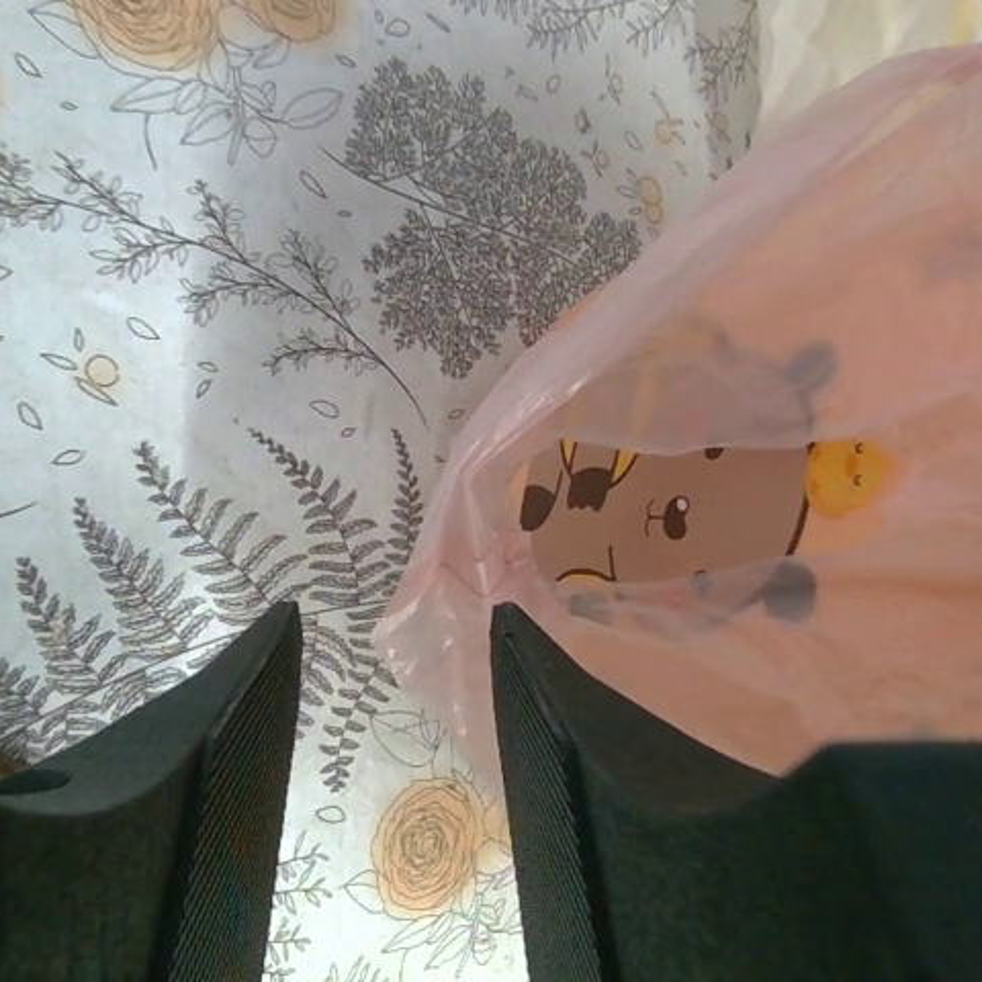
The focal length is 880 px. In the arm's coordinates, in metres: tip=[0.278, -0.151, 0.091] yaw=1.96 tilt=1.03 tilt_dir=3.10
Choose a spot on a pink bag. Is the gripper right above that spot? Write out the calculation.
Pink bag: at (862, 479)
Going straight down, the gripper lands at: (210, 582)
Gap right in the image ≈ 0.057 m
Gap up in the image ≈ 0.022 m
Image right, in the arm's axes = (cos(yaw), sin(yaw)) = (cos(1.96), sin(1.96)) = (-0.379, 0.925)
Image up, in the arm's axes = (-sin(yaw), cos(yaw)) = (-0.925, -0.379)
Move = gap right × image right + gap up × image up = 0.057 × (-0.379, 0.925) + 0.022 × (-0.925, -0.379) = (-0.042, 0.044) m
Goal = tip + move = (0.278, -0.151) + (-0.042, 0.044) = (0.236, -0.107) m
Length of the move = √((-0.042)² + 0.044²) = 0.061 m
Lined up (within 0.02 m)? 0.061 ≥ 0.02, so no
